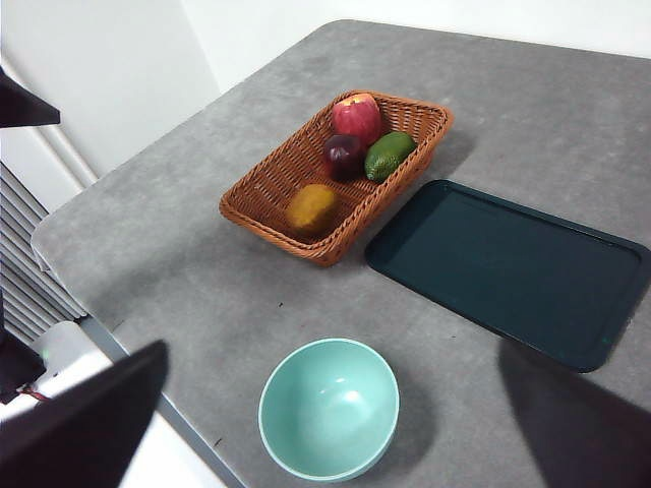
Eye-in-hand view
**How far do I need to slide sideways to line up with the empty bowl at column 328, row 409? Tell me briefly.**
Should be 0.2 inches left.

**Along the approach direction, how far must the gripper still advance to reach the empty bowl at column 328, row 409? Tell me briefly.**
About 9.2 inches, forward only.

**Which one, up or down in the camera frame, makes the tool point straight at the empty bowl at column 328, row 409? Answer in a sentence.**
Nudge it down.

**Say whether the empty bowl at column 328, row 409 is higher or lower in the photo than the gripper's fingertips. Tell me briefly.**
The empty bowl at column 328, row 409 is lower in the photo.

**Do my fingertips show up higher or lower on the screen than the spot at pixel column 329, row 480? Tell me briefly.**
The fingertips are higher in the picture.

